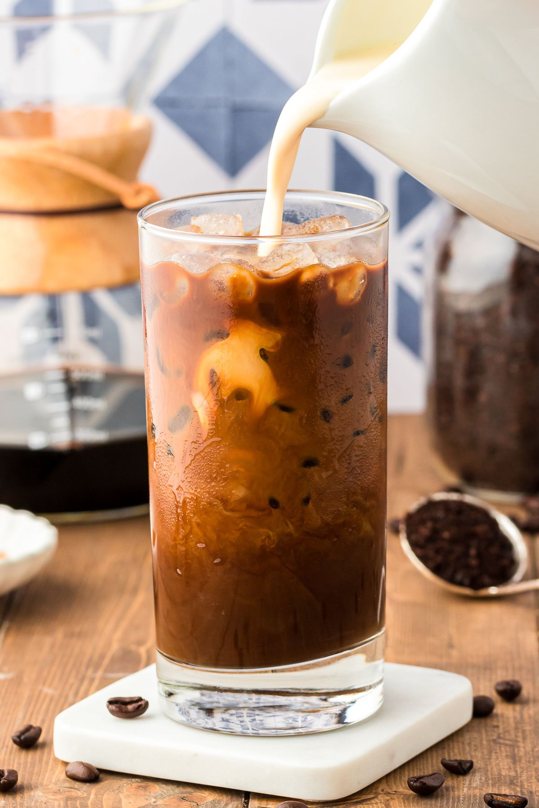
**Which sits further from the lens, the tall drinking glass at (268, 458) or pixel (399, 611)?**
pixel (399, 611)

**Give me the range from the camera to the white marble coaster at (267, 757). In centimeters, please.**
45.8 cm

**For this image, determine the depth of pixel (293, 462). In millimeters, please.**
459 mm

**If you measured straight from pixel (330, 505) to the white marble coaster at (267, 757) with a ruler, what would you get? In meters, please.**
0.068 m

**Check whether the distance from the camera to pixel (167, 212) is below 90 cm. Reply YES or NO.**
YES

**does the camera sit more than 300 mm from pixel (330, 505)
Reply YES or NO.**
YES

